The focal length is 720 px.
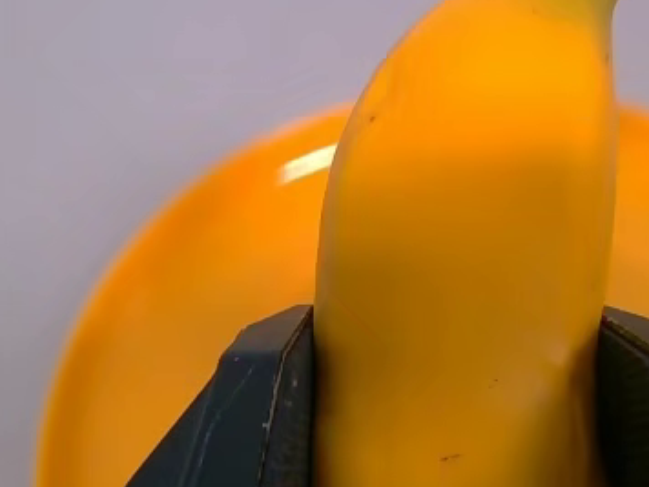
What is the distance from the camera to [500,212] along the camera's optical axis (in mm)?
85

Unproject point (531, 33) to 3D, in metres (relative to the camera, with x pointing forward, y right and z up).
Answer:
(0.094, 0.027, 0.028)

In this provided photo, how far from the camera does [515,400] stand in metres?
0.08

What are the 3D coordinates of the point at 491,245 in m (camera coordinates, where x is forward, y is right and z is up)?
(0.083, 0.020, 0.000)

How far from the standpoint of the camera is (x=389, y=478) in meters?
0.08

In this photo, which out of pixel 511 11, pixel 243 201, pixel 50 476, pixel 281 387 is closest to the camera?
pixel 281 387

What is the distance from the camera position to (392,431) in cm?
8.1

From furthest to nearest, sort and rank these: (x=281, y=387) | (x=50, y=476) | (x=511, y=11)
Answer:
(x=50, y=476) → (x=511, y=11) → (x=281, y=387)

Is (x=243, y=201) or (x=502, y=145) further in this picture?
(x=243, y=201)

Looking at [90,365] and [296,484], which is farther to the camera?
[90,365]

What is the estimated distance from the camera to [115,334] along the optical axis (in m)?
0.18

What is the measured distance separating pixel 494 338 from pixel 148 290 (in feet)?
0.40

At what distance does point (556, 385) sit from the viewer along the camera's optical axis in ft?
0.27

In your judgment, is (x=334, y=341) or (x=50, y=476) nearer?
(x=334, y=341)

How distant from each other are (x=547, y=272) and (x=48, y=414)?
0.395 feet

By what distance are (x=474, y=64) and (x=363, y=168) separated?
0.02 metres

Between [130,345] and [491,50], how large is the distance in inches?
4.69

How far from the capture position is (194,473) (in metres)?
0.07

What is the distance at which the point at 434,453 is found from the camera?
0.257 feet

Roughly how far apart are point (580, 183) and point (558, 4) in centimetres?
2.6

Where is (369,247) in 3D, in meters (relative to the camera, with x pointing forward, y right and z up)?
(0.088, 0.006, 0.000)

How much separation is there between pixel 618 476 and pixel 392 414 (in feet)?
0.09

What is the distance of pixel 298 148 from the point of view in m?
0.21
